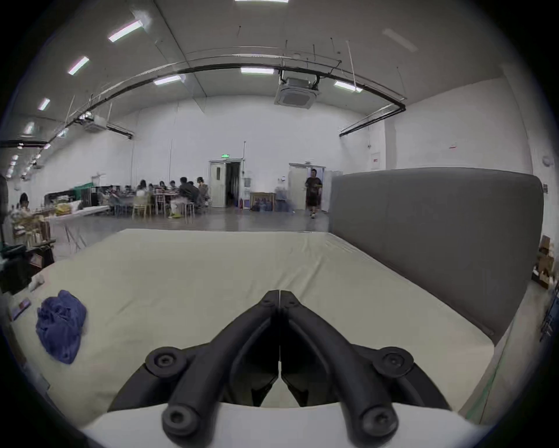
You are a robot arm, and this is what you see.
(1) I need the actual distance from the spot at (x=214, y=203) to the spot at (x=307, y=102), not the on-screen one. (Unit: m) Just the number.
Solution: 5.457
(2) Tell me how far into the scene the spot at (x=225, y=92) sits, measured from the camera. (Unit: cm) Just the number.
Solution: 560.6
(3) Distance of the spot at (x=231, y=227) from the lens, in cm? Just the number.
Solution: 370.0
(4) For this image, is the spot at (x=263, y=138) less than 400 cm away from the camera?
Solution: No.
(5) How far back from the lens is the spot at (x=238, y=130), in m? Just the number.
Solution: 6.383
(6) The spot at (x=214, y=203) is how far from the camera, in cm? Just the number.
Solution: 694.3
